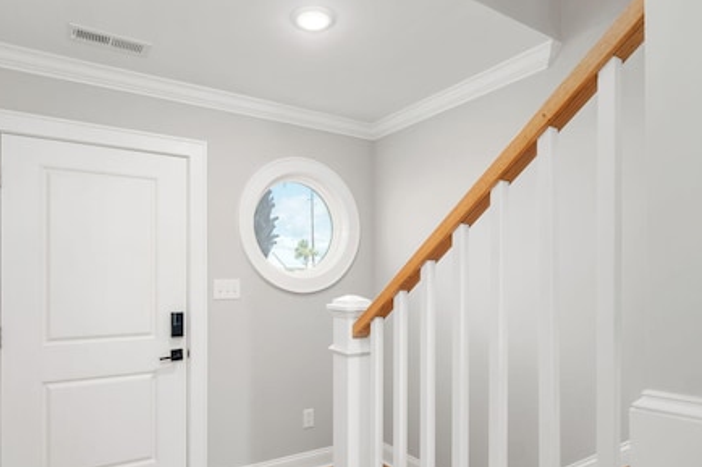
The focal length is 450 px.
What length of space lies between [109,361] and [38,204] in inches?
33.5

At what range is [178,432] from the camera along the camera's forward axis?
2.37m

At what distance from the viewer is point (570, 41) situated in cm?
215

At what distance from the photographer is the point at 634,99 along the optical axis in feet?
6.09

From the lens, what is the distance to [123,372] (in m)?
2.25

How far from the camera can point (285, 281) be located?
9.33 ft

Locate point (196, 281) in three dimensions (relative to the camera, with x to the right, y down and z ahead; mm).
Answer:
(-886, 282, 2496)

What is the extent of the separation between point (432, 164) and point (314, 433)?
1.90m

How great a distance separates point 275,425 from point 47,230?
1.70 meters

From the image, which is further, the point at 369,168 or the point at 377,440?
the point at 369,168

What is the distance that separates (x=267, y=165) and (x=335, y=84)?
2.08 feet

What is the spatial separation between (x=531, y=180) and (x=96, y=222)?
2217mm

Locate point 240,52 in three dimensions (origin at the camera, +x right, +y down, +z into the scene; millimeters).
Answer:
(-544, -867, 2233)

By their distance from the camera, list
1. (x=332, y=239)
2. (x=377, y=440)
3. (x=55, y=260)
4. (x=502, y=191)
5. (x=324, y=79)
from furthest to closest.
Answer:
(x=332, y=239)
(x=324, y=79)
(x=55, y=260)
(x=377, y=440)
(x=502, y=191)

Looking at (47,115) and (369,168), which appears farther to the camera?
(369,168)

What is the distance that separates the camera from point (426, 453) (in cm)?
126

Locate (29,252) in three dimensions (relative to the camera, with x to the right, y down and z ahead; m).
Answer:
(-1.55, 0.10, 2.08)

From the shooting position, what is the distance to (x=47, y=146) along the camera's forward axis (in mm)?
2174

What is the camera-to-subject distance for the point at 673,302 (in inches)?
27.5

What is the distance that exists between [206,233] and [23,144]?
96 cm

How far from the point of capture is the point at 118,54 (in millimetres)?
2191

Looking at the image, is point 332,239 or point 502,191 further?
point 332,239

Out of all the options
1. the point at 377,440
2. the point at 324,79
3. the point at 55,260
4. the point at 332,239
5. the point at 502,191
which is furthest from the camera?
the point at 332,239
